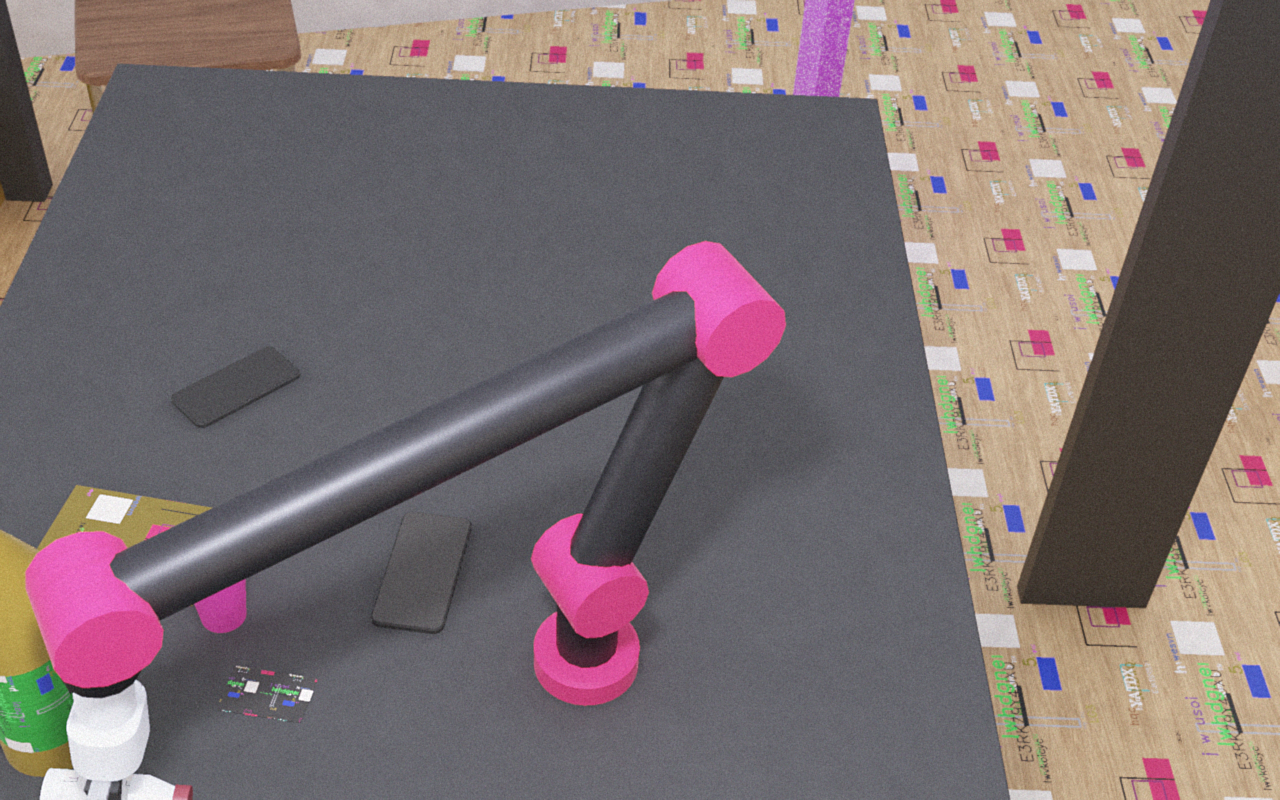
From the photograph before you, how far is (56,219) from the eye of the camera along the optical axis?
2.078 m

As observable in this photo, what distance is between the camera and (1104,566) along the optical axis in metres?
2.696

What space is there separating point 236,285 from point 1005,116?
98.22 inches

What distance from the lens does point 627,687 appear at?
1.557 meters

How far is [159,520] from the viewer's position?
5.498 feet

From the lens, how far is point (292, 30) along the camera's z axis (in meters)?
3.201

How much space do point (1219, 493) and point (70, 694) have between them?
2280 mm

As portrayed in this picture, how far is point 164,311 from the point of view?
6.403 ft

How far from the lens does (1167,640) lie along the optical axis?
8.948 feet

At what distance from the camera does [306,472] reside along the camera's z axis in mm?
1217

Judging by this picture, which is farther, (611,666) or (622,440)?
(611,666)

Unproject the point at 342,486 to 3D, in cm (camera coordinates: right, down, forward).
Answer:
(-23.2, 6.7, 121.2)

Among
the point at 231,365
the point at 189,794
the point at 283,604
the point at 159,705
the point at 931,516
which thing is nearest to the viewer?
the point at 189,794

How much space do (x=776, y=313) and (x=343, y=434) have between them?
68.9cm

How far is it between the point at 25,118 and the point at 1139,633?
8.223ft

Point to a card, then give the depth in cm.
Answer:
[267,694], 153.7 cm

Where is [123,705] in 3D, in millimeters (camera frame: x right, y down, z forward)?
(-412, 244, 1240)

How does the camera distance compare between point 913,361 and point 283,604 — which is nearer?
point 283,604
